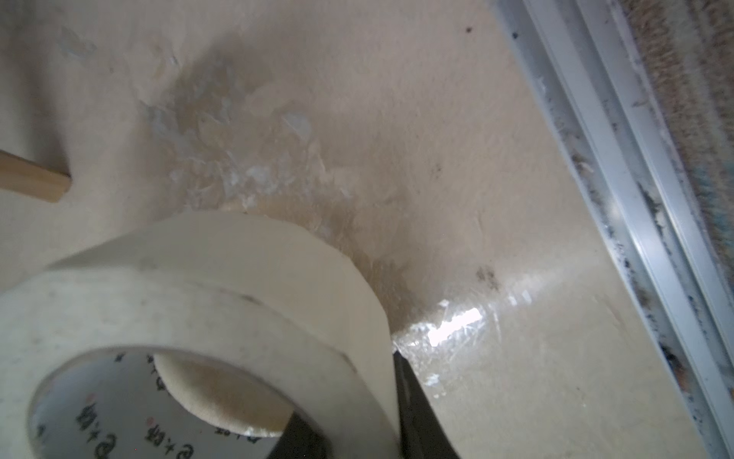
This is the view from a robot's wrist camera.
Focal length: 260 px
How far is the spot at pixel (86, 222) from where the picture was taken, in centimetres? 11.5 cm
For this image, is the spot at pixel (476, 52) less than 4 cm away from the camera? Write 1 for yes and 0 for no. 0
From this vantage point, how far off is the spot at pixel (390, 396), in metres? 0.065 m
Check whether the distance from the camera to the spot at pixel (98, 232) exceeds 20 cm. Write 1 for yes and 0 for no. 0
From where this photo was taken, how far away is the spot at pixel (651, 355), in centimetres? 10.7 cm
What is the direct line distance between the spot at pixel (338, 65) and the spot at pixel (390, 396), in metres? 0.101 m
